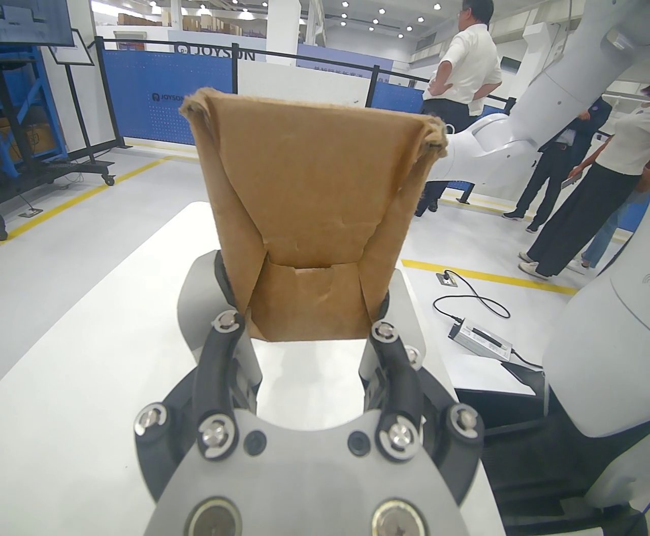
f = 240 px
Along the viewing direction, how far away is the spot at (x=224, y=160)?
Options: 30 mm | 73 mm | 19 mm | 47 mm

73 mm

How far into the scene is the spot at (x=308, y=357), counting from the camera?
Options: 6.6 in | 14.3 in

14.3 in

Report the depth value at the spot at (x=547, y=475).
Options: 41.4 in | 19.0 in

19.0 in

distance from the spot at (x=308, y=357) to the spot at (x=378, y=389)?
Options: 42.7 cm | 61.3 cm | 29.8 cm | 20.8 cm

29.8 cm

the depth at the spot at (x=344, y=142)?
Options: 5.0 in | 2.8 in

2.8 in

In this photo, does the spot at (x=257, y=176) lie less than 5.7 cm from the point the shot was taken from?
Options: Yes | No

No

